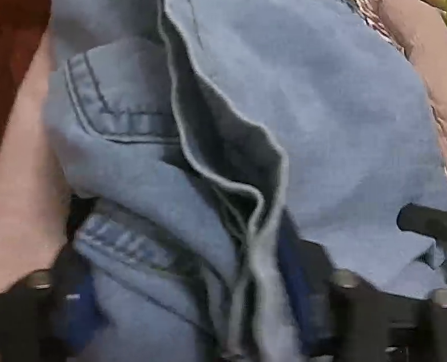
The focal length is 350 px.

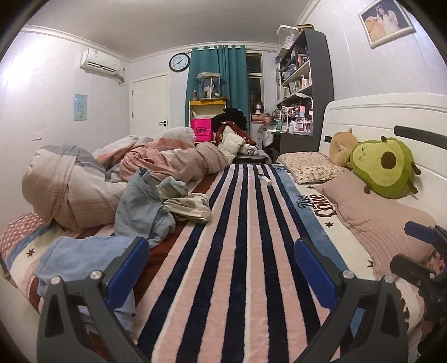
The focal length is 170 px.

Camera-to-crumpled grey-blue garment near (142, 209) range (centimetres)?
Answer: About 48.4 cm from the camera.
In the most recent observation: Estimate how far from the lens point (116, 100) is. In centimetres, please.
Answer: It's about 251.0 cm away.
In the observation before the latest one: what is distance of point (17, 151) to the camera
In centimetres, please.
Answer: Somewhere near 12.3 cm.
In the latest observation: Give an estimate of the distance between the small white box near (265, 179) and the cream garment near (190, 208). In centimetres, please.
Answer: About 56.8 cm, straight-line.
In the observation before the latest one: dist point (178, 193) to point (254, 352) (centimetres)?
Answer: Roughly 5.3 cm in a straight line.
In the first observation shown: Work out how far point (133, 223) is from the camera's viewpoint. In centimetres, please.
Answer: Estimated at 10.4 cm.
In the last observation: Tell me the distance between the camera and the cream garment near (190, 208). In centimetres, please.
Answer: Its depth is about 56.7 cm.
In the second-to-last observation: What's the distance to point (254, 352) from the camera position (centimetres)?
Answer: I'd estimate 9.3 cm.
